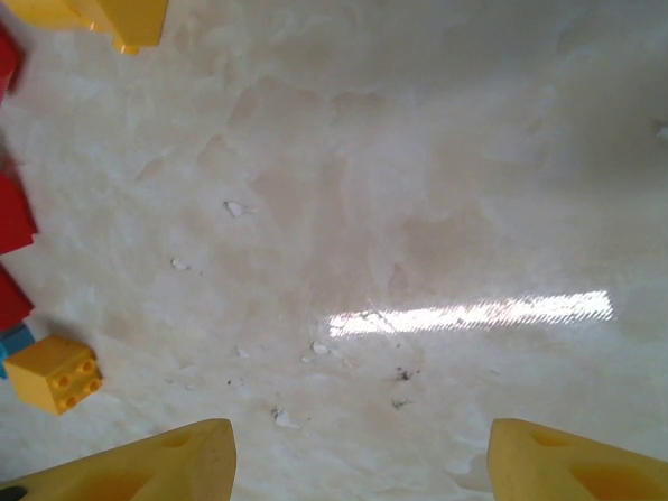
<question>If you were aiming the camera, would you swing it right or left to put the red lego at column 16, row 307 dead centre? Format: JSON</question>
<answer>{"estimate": "left"}</answer>
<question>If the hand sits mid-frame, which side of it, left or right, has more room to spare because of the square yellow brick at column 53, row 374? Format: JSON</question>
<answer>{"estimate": "right"}</answer>
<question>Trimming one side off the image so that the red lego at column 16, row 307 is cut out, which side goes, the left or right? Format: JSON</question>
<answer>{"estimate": "left"}</answer>
